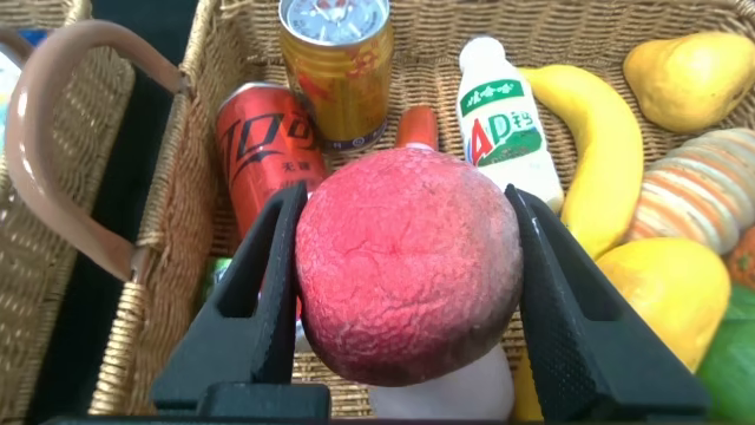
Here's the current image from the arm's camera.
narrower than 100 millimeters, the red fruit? yep
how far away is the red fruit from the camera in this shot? Maybe 90 millimeters.
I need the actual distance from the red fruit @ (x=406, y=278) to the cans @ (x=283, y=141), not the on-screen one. Roughly 144 millimeters.
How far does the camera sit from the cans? That's 210 millimeters.
